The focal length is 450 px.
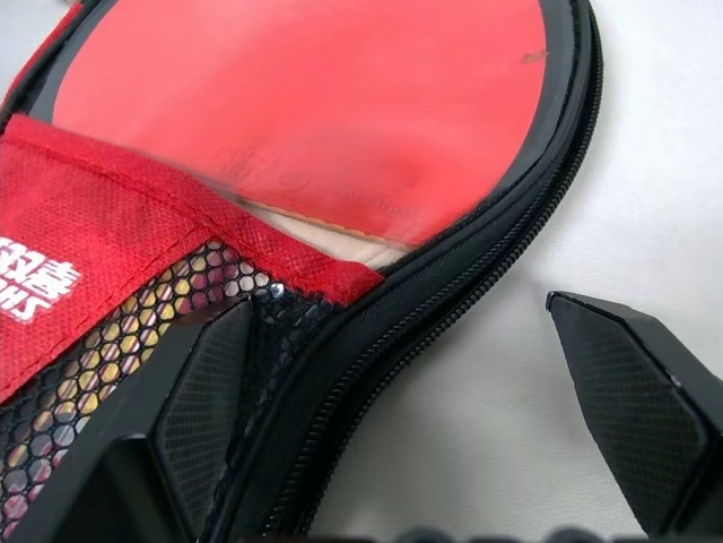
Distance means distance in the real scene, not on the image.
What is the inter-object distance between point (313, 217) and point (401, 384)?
4.5 centimetres

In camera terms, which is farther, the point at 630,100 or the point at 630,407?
the point at 630,100

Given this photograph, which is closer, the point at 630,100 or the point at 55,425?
the point at 55,425

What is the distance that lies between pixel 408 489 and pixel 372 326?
38 millimetres

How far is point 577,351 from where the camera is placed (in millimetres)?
90

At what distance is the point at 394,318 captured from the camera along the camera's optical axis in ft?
0.31

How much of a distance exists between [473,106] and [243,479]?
0.10 m

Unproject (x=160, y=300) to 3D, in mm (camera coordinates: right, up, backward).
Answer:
(-44, -7, -100)

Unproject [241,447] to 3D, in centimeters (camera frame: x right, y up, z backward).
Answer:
(-2.2, -3.4, -8.6)

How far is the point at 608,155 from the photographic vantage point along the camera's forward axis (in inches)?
4.83

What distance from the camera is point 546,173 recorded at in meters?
0.10

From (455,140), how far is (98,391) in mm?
100

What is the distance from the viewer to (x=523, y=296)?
0.11m

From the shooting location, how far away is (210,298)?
0.10 metres

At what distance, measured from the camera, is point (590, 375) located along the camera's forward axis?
0.09 m

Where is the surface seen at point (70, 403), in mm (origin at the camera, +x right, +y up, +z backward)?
(-61, -28, -94)

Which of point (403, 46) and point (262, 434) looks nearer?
point (262, 434)

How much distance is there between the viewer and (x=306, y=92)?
12.9 cm

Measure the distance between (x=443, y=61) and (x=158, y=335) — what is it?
10.2 centimetres

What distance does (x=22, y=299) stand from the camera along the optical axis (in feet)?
0.36

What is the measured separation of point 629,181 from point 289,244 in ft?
0.30
